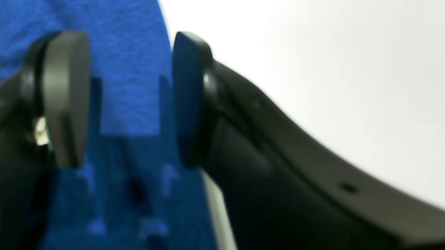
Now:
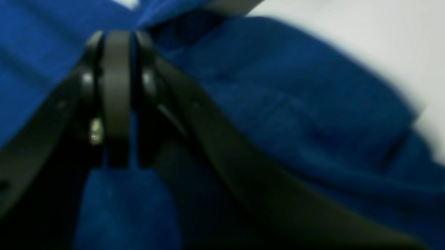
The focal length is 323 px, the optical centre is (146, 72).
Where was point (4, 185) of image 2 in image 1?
on the gripper
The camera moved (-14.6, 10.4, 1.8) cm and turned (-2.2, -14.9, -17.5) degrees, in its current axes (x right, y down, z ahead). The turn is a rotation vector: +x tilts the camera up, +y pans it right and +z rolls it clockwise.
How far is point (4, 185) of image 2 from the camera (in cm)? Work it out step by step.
Match in image 1: it moves with the camera, so can't triangulate
Depth by eye ~ 5.8 cm
